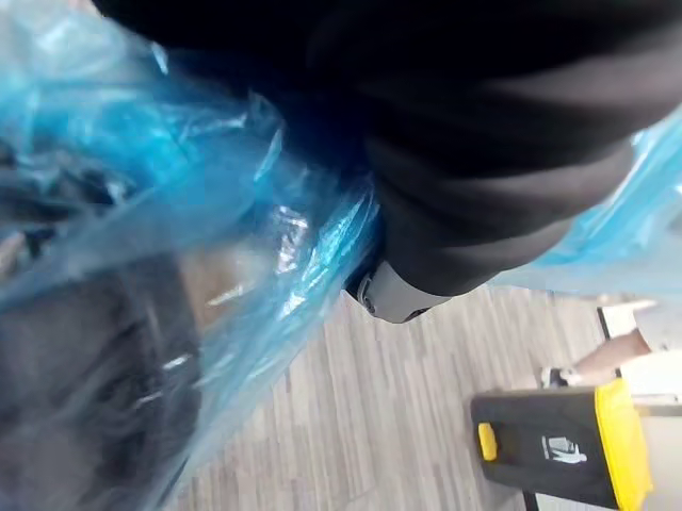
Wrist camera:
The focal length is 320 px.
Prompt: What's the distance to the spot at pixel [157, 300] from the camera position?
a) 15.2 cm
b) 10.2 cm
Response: b)

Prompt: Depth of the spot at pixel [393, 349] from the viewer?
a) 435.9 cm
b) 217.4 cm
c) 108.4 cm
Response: c)

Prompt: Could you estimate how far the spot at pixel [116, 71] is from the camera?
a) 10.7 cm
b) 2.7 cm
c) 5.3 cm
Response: a)

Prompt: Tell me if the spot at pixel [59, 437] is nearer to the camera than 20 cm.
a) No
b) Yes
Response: b)

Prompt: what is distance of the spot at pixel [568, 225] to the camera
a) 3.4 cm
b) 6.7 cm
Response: b)

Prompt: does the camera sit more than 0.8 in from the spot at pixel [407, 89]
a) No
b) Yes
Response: b)

